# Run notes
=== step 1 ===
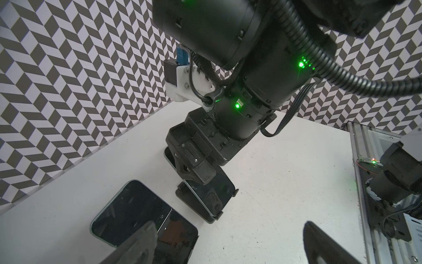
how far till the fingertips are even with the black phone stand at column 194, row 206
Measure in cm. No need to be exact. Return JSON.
{"answer_cm": 18}

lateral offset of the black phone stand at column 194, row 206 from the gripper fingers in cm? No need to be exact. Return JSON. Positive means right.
{"right_cm": -7}

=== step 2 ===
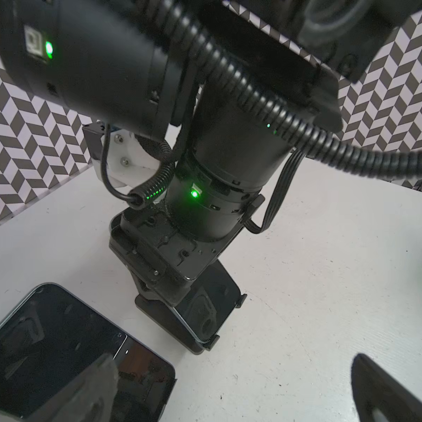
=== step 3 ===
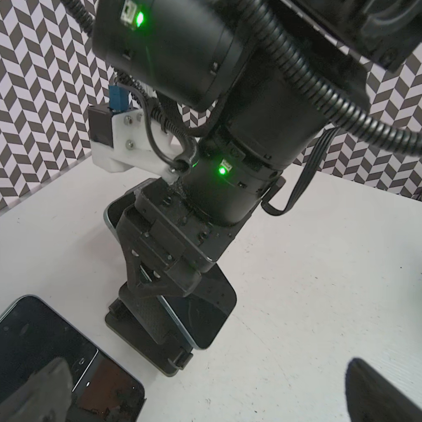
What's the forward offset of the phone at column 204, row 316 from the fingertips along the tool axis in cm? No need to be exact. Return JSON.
{"answer_cm": 12}

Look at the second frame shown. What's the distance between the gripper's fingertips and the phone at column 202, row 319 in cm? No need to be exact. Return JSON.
{"answer_cm": 16}

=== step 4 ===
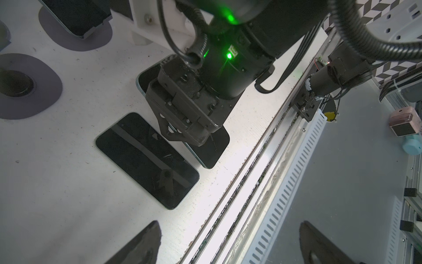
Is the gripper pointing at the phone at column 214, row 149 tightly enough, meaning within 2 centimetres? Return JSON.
{"answer": false}

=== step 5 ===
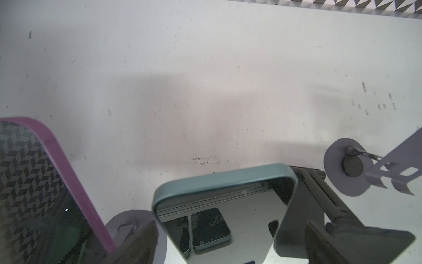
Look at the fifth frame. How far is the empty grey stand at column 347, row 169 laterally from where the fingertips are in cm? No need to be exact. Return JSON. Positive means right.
{"right_cm": 19}

